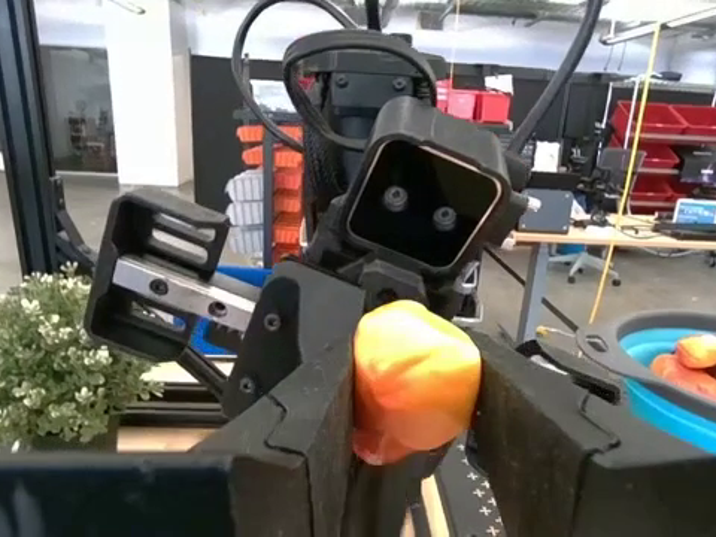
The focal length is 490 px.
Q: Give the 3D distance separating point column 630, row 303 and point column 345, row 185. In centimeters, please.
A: approx. 368.9 centimeters
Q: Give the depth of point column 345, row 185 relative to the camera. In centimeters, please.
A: approx. 22.2 centimeters
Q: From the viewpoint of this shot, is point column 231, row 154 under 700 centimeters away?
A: yes
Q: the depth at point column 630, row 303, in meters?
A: approx. 3.359 meters
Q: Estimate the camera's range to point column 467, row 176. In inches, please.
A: approx. 6.3 inches
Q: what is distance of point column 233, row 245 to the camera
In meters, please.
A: approx. 2.709 meters
